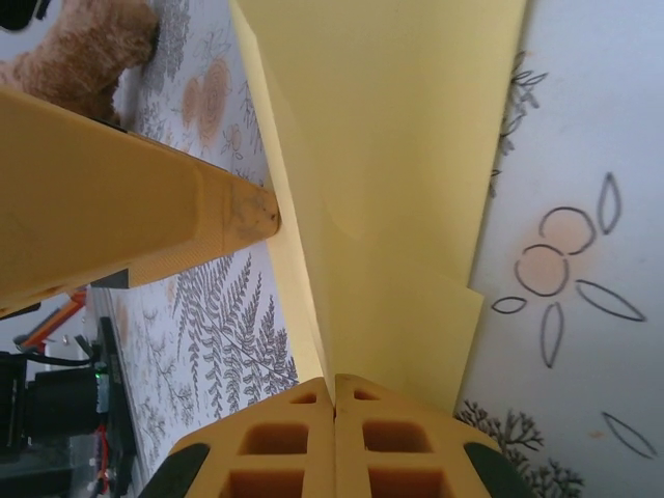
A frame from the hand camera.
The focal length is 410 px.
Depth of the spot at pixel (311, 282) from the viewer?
Roughly 8.4 cm.
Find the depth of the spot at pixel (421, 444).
Roughly 7.0 cm.
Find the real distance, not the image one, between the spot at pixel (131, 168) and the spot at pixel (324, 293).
Roughly 4.4 cm.
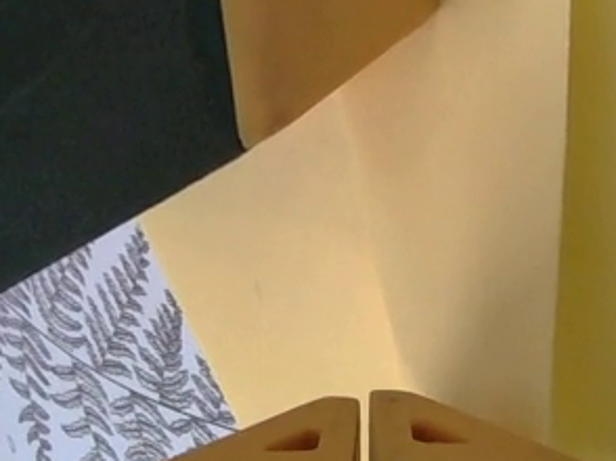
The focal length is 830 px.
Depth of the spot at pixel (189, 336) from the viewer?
Roughly 16.7 cm.
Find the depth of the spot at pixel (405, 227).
Roughly 11.7 cm.
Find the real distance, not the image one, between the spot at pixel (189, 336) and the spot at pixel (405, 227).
Roughly 6.5 cm.
